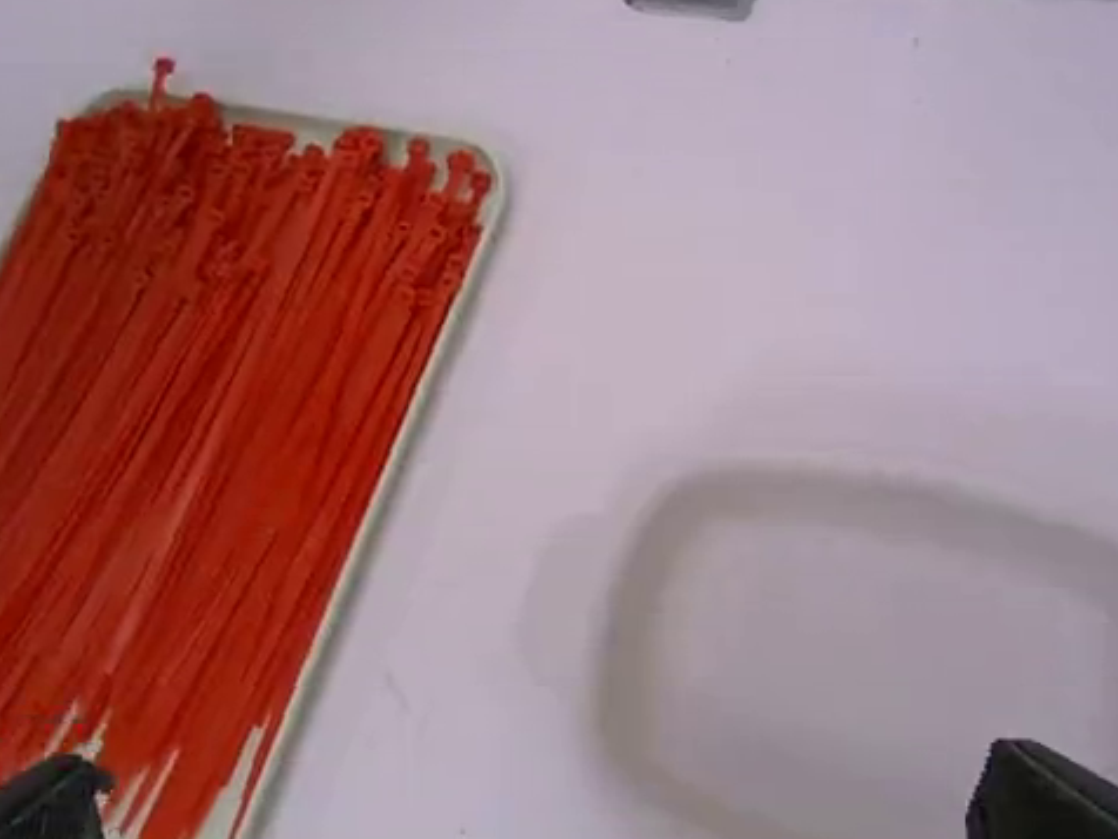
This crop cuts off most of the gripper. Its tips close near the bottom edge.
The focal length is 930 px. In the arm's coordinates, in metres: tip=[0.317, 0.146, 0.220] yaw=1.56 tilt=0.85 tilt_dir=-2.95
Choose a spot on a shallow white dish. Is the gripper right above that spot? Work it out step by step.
Shallow white dish: at (884, 663)
Spot straight below the gripper: (701, 816)
Offset right in the picture ≈ 0.067 m
Offset up in the picture ≈ 0.051 m
Picture right, in the arm's axes = (cos(yaw), sin(yaw)) = (cos(1.56), sin(1.56)) = (0.011, 1.000)
Picture up, in the arm's axes = (-sin(yaw), cos(yaw)) = (-1.000, 0.011)
Move = offset right · picture right + offset up · picture up = 0.067 · (0.011, 1.000) + 0.051 · (-1.000, 0.011) = (-0.050, 0.068) m
New position = tip + move = (0.317, 0.146) + (-0.050, 0.068) = (0.267, 0.214) m
Distance to move = √((-0.050)² + 0.068²) = 0.084 m
Lined up (within 0.02 m)? 0.084 ≥ 0.02, so no
